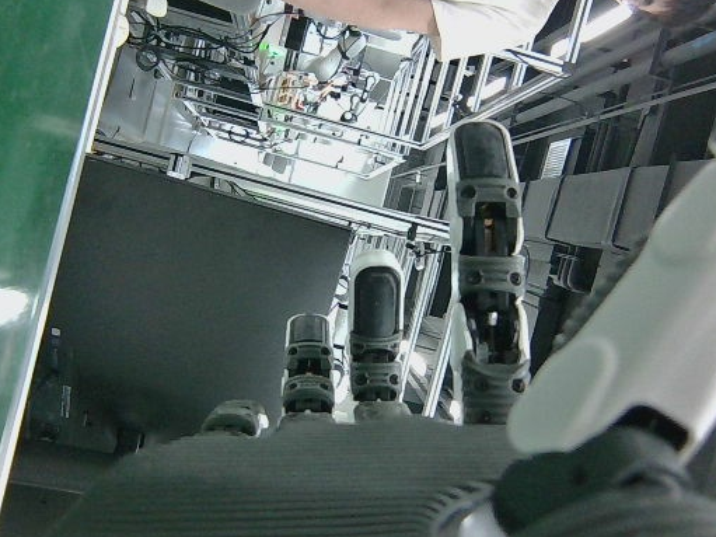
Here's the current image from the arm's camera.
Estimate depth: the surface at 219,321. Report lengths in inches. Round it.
23
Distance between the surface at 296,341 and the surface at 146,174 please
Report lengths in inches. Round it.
15
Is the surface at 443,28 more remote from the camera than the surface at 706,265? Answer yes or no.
Yes
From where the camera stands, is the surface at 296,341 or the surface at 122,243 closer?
surface at 296,341
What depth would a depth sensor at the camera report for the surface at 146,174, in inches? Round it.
21
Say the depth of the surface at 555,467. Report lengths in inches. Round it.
3
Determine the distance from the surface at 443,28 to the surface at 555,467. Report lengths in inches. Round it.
56
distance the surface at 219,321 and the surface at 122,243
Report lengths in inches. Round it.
4
